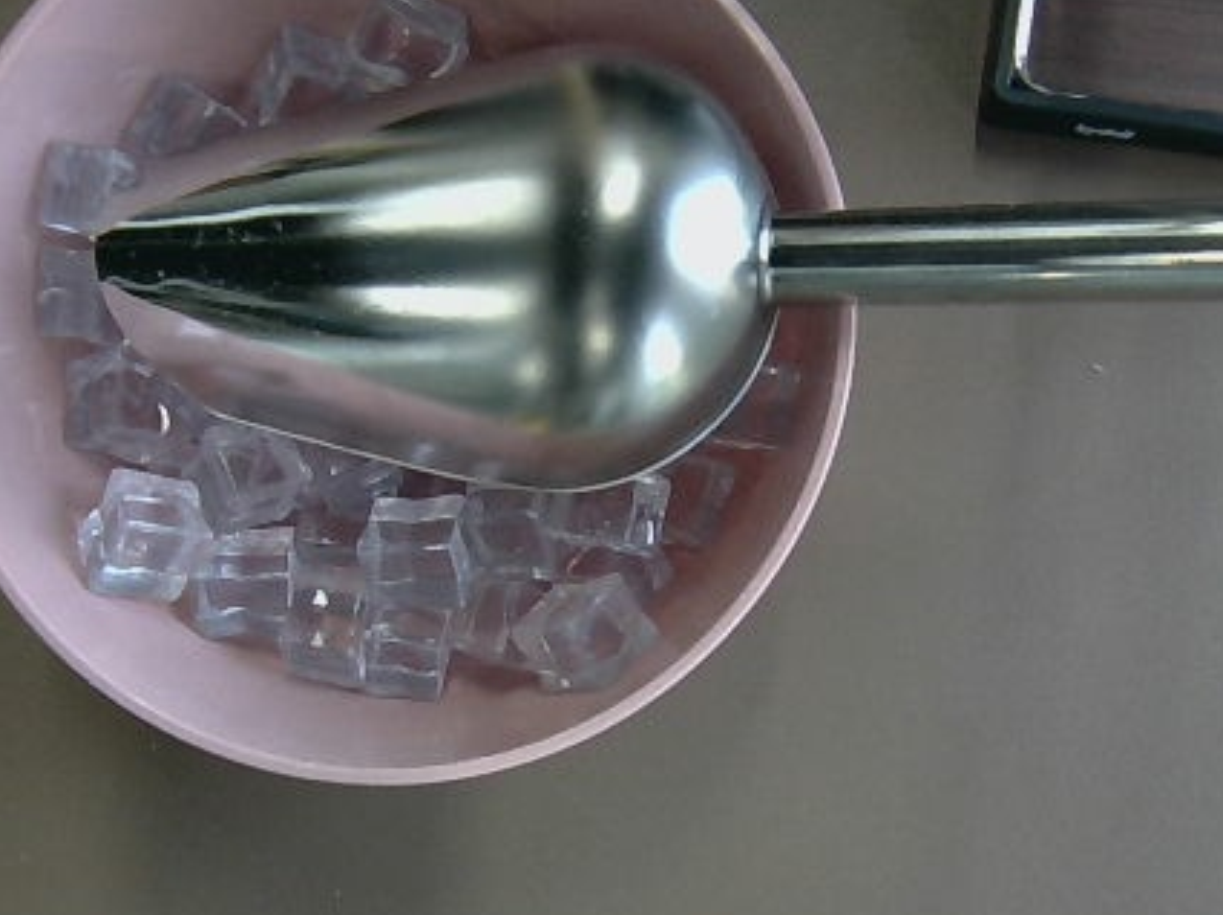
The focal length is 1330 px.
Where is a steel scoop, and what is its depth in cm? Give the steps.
Position in the image: (516, 274)
Opposite edges: (636, 58), (734, 398)
Apparent size = sqrt((734 - 636)**2 + (398 - 58)**2) = 354 px
Real size ~ 7.1 cm
Depth = focal length * real size / apparent size = 1330 * 7.1 / 354 = 26.7 cm
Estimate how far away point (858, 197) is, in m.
0.375
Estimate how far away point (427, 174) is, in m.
0.270
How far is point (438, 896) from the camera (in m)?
0.377
